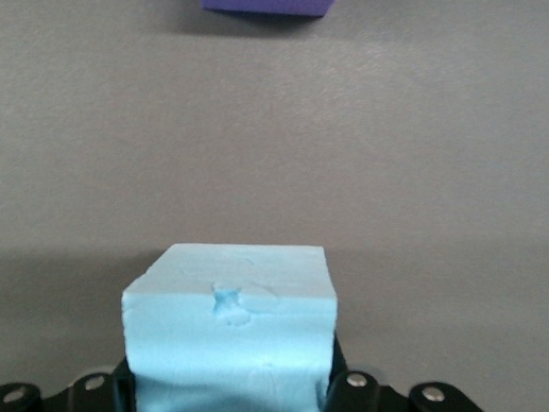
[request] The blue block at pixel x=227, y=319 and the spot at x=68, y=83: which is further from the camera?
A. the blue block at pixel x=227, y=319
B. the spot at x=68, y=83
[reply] B. the spot at x=68, y=83
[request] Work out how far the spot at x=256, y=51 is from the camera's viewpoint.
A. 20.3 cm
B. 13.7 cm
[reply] A. 20.3 cm
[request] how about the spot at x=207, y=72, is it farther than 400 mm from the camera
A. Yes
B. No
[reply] B. No
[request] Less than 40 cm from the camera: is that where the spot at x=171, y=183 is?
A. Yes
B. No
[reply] A. Yes
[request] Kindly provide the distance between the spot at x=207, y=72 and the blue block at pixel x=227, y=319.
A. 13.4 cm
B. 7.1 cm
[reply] A. 13.4 cm
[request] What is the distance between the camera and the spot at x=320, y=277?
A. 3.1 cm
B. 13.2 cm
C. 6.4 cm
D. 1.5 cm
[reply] B. 13.2 cm
